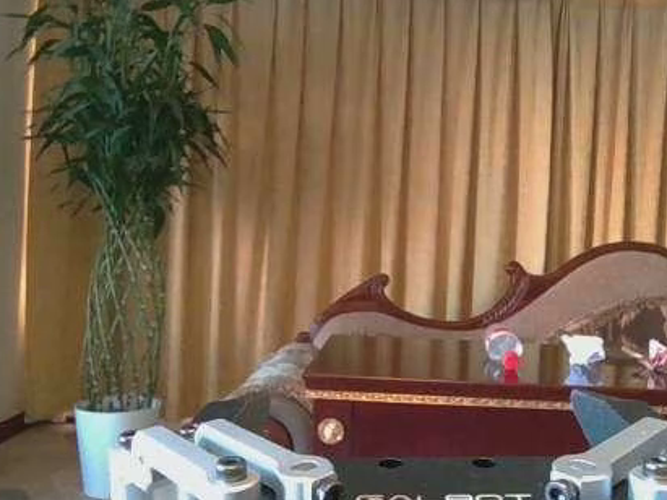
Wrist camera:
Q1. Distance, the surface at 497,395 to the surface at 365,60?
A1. ~2.47 meters.

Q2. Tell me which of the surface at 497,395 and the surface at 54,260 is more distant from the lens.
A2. The surface at 54,260.

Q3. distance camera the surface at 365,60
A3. ~3.24 meters.

